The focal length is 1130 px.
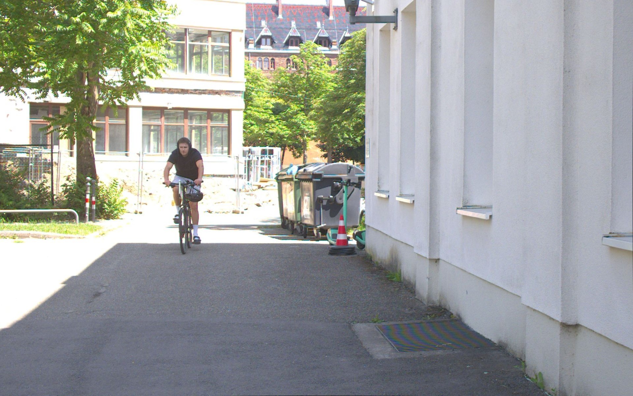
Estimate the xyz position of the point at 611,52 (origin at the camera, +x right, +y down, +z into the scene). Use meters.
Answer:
(1.63, -0.77, 6.19)

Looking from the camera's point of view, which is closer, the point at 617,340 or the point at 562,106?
the point at 617,340

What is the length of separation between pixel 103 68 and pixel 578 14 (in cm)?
2376

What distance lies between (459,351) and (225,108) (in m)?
51.7

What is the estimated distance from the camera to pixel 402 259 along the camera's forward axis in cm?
1434

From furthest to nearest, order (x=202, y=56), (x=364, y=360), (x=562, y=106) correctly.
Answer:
(x=202, y=56), (x=364, y=360), (x=562, y=106)

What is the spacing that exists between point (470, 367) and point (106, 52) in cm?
1951

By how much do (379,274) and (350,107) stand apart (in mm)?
56338

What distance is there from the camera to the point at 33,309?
11.6 metres

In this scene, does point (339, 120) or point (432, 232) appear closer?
point (432, 232)

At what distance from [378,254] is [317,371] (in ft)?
28.1

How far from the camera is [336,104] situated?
70.6 meters

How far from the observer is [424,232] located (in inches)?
468

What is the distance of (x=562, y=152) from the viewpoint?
6839 millimetres

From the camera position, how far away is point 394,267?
588 inches

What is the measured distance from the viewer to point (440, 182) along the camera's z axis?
36.7 ft

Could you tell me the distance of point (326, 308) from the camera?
11522 mm

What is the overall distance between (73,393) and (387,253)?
28.6ft

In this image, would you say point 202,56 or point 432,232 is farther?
point 202,56

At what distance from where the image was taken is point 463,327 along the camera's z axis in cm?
998

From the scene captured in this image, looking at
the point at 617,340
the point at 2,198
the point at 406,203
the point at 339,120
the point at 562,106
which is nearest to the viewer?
the point at 617,340

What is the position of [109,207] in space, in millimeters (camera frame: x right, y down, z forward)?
(-5200, 327, 28705)

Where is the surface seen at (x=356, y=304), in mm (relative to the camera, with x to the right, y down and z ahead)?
(434, 1140, 11780)
